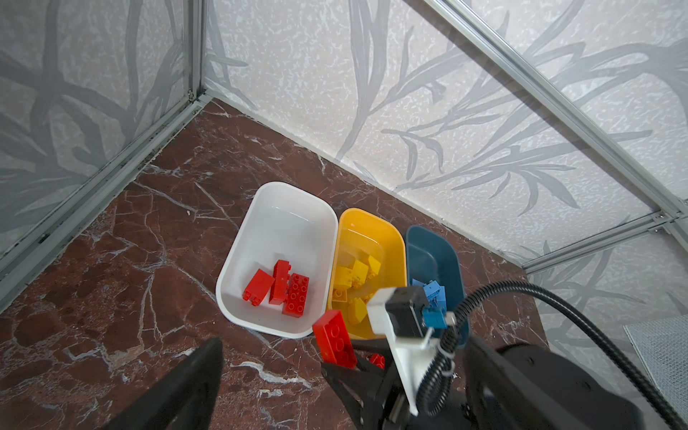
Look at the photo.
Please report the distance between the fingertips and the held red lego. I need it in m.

0.19

